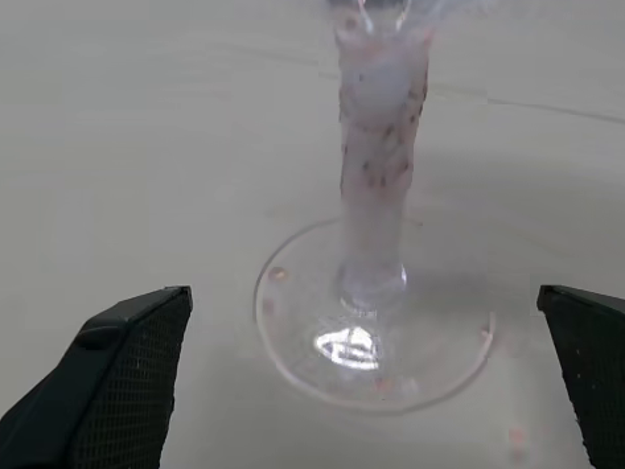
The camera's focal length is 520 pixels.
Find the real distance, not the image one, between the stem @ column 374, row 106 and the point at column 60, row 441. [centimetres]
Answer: 7.7
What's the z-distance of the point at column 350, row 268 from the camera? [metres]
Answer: 0.154
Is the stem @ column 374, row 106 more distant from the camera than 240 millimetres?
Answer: no
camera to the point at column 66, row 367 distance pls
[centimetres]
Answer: 6.8
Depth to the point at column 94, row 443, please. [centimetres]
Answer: 6.2
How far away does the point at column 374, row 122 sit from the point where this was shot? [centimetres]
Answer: 10.4
